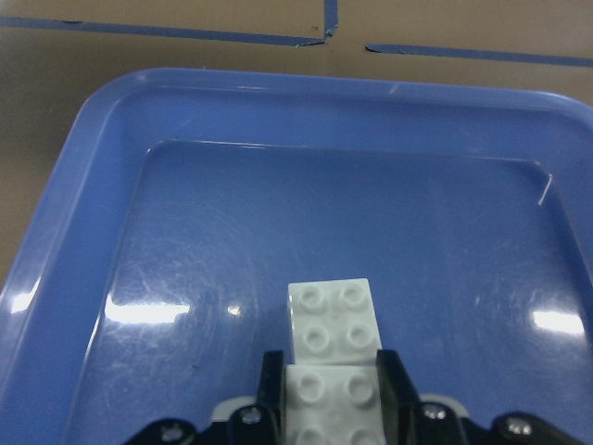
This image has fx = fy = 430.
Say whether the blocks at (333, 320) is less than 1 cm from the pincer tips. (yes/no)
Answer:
No
